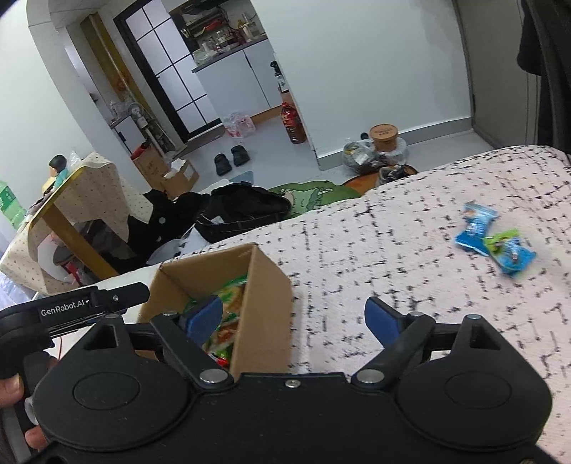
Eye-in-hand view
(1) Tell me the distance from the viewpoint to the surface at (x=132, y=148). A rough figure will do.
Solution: approx. 223cm
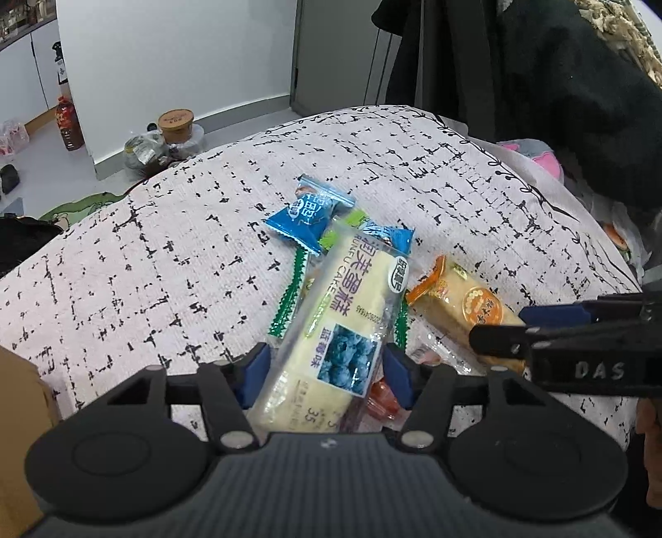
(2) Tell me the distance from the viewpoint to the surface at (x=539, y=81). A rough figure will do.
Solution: approx. 24cm
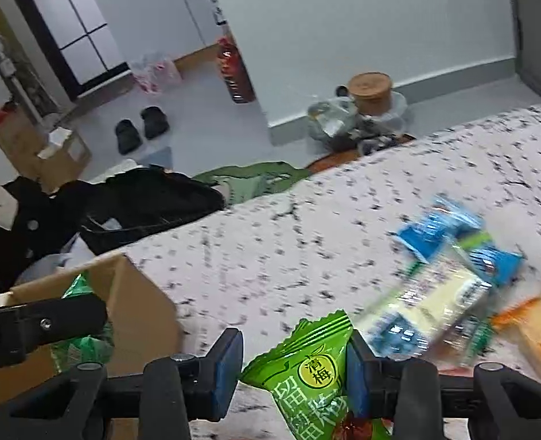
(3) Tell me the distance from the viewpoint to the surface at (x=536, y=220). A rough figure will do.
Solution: approx. 28cm
